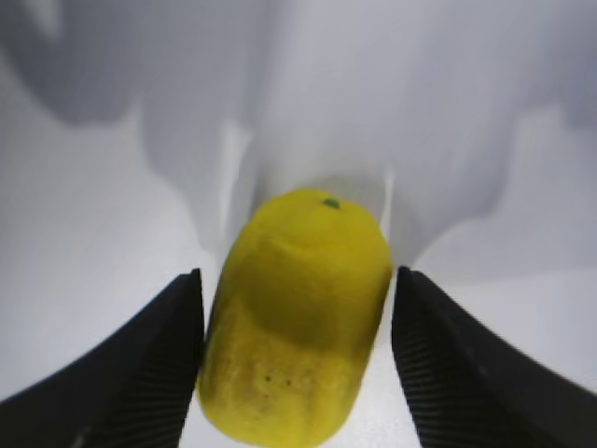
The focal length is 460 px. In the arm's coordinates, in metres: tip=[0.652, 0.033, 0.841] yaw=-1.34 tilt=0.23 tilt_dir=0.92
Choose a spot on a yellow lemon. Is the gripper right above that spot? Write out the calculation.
Yellow lemon: pixel (294, 318)
Spot straight below the gripper: (296, 303)
Offset right in the picture ≈ 0.002 m
Offset up in the picture ≈ 0.004 m
Picture right, in the arm's axes = (cos(yaw), sin(yaw)) = (cos(-1.34), sin(-1.34)) = (0.229, -0.973)
Picture up, in the arm's axes = (-sin(yaw), cos(yaw)) = (0.973, 0.229)
Move = offset right × picture right + offset up × picture up = 0.002 × (0.229, -0.973) + 0.004 × (0.973, 0.229) = (0.004, -0.001) m
Target = tip + move = (0.652, 0.033) + (0.004, -0.001) = (0.656, 0.032) m
Distance to move = √(0.004² + (-0.001)²) = 0.004 m
Lined up (within 0.02 m)? 0.004 < 0.02, so yes
